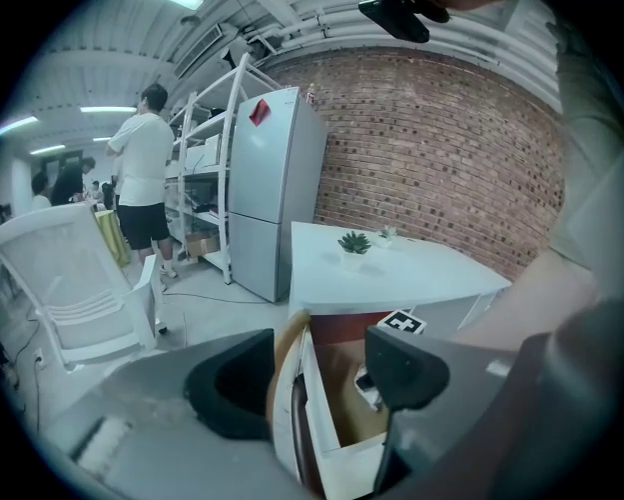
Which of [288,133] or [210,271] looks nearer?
[288,133]

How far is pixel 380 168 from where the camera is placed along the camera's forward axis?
103.8 centimetres

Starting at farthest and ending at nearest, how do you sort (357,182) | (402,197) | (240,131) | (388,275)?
(357,182) → (402,197) → (240,131) → (388,275)

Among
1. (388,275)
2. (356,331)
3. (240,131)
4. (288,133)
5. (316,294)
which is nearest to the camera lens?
(316,294)

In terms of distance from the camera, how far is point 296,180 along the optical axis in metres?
0.932

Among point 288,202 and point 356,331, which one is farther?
point 288,202

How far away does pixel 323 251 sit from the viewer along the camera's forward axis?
44.3 cm

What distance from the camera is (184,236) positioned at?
1.369m

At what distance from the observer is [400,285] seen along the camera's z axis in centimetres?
32.5

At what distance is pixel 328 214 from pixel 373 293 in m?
1.135

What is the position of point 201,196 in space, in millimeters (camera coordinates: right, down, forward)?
(-1502, -724, 1723)

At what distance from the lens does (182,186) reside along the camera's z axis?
52.47 inches

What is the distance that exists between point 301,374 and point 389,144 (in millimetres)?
1467

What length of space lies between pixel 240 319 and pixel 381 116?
6.178 feet

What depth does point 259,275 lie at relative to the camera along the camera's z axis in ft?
3.634

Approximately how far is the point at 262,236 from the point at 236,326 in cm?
64.0

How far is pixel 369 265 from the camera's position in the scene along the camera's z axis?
15.87 inches

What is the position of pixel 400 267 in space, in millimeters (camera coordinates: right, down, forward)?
(273, 54, 422)

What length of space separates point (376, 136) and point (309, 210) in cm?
82.6

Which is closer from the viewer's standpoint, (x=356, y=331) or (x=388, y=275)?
(x=388, y=275)

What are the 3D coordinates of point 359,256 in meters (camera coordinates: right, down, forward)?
(0.109, 0.015, 0.332)

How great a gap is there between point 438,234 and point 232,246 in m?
1.666

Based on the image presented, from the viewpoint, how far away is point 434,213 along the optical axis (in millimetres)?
942
